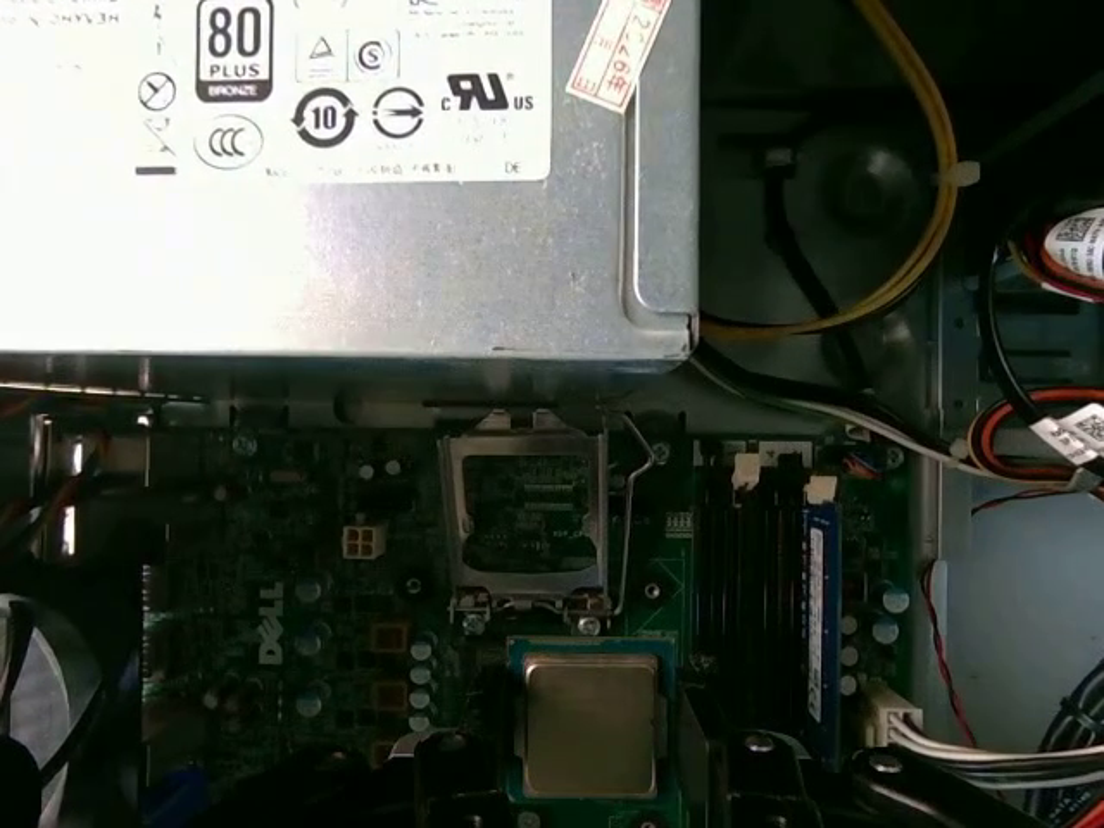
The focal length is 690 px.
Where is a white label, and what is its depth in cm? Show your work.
Pixel: (1075, 240)
Edges: (1073, 216), (1073, 271)
Span in the image = 271 - 216 = 55 px
Actual span ≈ 1.3 cm
Distance = focal length * actual span / span in the image = 690 * 1.3 / 55 = 16.3 cm
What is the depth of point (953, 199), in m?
0.151
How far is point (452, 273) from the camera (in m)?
0.075
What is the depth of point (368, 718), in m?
0.214
